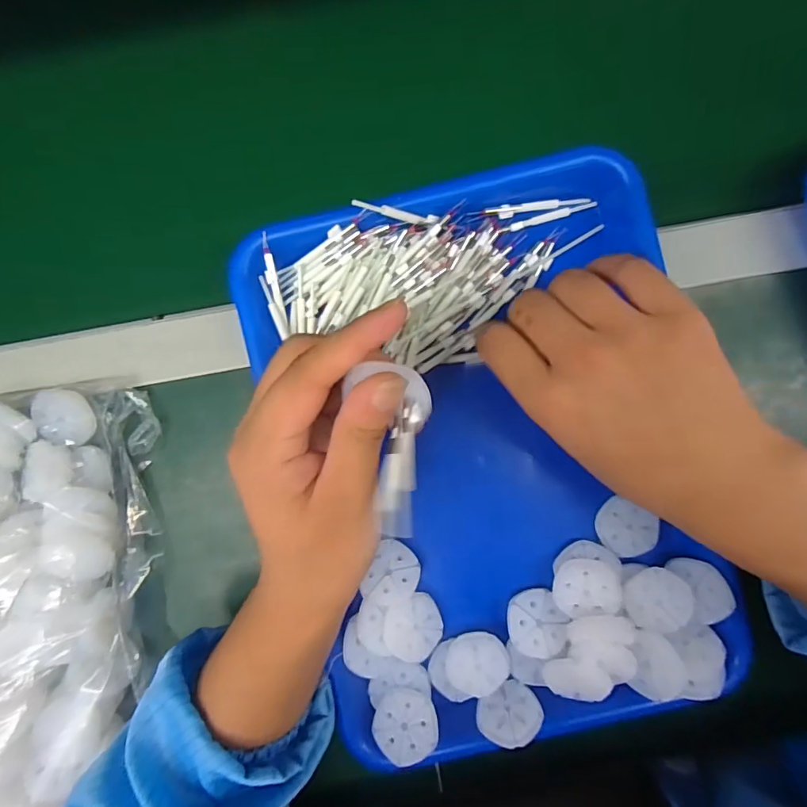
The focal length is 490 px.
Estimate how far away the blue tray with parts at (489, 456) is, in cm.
29.8
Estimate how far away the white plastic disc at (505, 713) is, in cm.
28.9
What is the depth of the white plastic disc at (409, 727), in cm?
29.1
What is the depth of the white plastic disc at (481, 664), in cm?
29.7
